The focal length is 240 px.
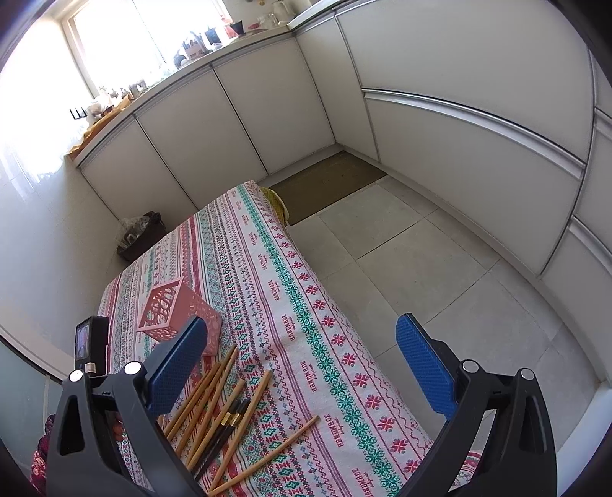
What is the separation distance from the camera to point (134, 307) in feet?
1.495

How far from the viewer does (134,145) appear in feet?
2.620

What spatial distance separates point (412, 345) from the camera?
95 millimetres

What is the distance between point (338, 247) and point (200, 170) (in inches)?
29.61

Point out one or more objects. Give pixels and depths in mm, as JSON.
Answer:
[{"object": "tablecloth", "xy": [275, 267], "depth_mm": 380}]

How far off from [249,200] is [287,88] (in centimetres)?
74.8

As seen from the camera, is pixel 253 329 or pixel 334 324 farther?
pixel 253 329

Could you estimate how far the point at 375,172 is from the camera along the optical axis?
1.005 metres

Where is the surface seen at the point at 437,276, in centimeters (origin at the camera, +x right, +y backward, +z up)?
(38.4, -58.5, -6.8)

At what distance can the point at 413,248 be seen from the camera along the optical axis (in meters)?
0.677

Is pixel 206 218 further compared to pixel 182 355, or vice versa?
pixel 206 218

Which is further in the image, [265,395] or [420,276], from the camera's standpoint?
[420,276]

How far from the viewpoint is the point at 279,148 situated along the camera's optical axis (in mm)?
1101

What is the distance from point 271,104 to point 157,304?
100.7 cm

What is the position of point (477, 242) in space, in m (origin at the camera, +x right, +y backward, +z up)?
(0.550, -0.587, 0.029)

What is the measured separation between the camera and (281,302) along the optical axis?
329 millimetres

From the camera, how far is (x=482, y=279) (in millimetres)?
514

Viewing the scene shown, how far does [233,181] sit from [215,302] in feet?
2.895
